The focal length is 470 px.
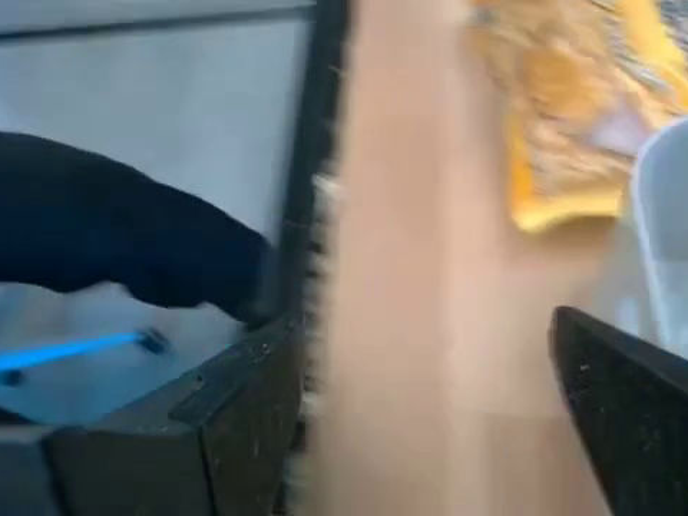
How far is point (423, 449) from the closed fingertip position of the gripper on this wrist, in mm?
71

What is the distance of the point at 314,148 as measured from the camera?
220 mm

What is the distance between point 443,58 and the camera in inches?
9.06

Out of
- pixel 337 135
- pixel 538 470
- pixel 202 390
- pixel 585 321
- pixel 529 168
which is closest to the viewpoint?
pixel 202 390

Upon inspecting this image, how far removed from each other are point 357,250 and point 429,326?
4.5 cm

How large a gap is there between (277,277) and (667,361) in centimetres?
14.9

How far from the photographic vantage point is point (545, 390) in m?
0.158

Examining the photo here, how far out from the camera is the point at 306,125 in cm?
22.7

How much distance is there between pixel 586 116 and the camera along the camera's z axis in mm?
187

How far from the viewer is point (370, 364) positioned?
176mm

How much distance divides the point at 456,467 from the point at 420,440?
15 mm

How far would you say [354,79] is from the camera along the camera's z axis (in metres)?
0.237

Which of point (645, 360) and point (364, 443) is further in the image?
point (364, 443)

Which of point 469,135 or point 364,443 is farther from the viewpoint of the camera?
point 469,135

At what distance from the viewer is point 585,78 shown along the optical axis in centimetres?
19.3

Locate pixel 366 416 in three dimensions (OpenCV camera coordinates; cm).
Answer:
(0.8, 5.7, 16.9)

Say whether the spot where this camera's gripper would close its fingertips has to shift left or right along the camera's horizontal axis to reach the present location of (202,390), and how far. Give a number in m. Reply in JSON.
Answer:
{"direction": "left", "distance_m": 0.042}

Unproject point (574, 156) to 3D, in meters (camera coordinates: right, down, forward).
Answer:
(0.098, -0.043, 0.190)

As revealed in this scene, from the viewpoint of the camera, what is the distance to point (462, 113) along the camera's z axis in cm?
21.4

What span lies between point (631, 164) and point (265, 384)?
17.4 cm

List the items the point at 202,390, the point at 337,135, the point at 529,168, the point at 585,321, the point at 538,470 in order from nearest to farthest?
the point at 202,390
the point at 585,321
the point at 538,470
the point at 529,168
the point at 337,135

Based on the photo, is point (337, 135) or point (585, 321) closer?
point (585, 321)

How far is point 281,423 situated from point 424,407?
90mm

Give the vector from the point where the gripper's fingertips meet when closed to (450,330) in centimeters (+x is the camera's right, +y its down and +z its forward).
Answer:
(2.0, 0.9, 6.7)

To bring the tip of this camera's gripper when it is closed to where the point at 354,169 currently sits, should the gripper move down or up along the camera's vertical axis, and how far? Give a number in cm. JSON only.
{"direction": "up", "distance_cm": 5.9}

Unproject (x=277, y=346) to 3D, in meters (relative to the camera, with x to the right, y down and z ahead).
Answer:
(-0.012, 0.016, 0.088)

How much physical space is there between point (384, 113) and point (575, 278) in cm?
11.6
